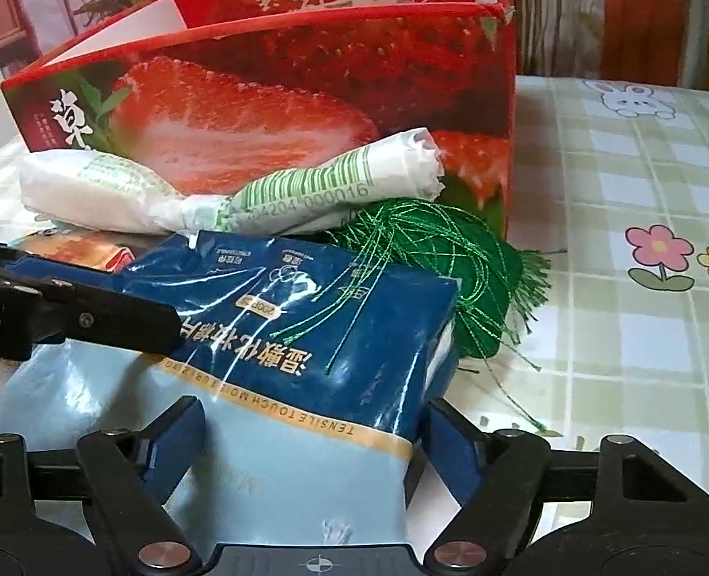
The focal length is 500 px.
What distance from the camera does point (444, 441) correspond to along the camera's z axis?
114 millimetres

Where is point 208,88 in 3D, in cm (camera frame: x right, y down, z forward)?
(-7.0, -9.8, 22.5)

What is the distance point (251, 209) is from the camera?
0.222m

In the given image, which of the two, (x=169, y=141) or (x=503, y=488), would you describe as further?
(x=169, y=141)

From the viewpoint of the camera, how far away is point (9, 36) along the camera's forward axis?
2.465ft

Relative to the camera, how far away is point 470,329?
7.33 inches

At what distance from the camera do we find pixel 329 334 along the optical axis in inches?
5.68

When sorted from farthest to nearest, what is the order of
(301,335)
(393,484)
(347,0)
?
1. (347,0)
2. (301,335)
3. (393,484)

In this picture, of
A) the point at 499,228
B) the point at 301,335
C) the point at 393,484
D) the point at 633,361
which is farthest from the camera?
the point at 499,228

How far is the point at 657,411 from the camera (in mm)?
176

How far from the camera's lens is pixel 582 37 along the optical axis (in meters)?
0.487

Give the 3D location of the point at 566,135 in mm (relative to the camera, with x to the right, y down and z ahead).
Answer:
(160, -113, 341)

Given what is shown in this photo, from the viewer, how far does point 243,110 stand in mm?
230

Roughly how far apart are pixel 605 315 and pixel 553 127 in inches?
7.67

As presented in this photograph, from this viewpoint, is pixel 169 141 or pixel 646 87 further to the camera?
pixel 646 87

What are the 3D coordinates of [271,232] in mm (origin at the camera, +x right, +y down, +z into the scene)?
(-37, -25, 224)

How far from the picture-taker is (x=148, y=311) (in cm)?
14.4

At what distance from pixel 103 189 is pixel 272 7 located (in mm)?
261

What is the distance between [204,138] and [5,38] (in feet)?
3.034

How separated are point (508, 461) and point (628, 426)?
125 mm

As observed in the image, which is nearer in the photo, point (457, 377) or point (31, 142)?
point (457, 377)

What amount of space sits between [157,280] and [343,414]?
8.9cm

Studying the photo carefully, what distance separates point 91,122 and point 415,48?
19.3 centimetres
